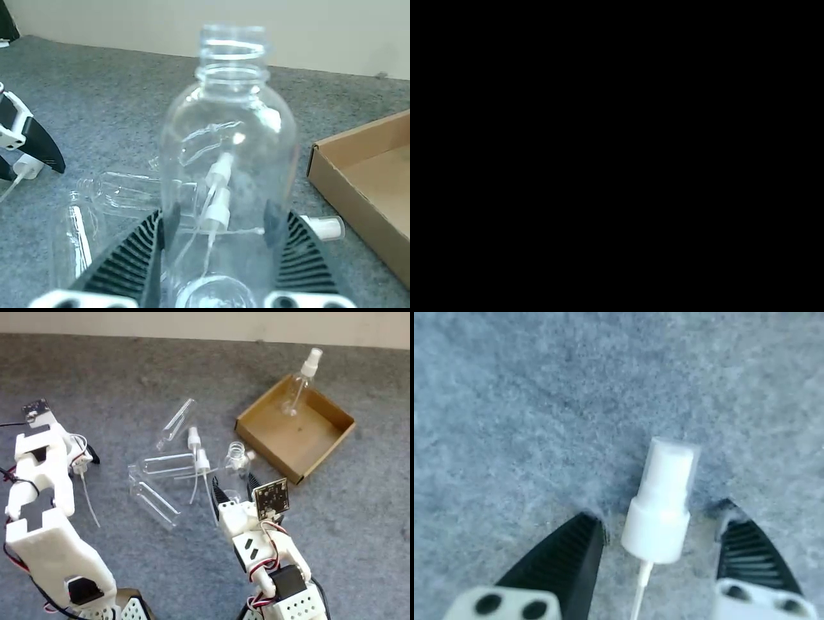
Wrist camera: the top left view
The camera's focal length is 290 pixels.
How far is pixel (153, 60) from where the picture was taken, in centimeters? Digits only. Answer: 51.0
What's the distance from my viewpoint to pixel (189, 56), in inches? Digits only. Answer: 20.1
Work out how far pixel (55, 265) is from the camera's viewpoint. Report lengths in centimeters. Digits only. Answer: 22.6
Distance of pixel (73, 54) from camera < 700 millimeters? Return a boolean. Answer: true
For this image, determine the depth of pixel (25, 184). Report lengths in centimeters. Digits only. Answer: 29.8
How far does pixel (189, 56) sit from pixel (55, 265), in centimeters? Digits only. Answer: 39.2
